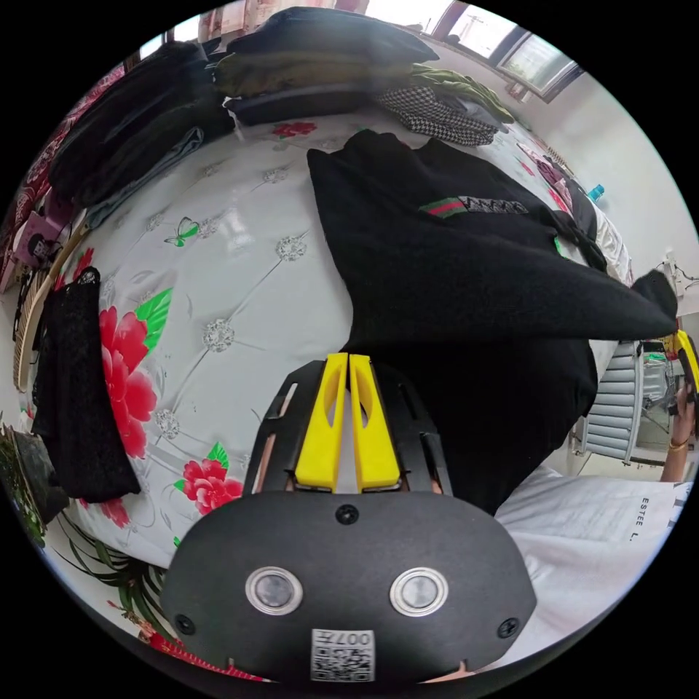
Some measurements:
Prompt: State how much farther from the camera pixel (312, 354) is than pixel (376, 480). Measure in centimetres.
Response: 14.5

Prompt: State how much farther from the camera pixel (207, 336) is than pixel (303, 457). Measure in centimetres.
Response: 12.2

Prompt: From the camera, how far is pixel (319, 282)? Measure in centimetres.
Response: 21.3

Prompt: depth from camera for pixel (220, 246)
Measure in centimetres.
Response: 19.8

Prompt: What depth does the camera see pixel (189, 385) at? Measure in centimetres.
Response: 18.0

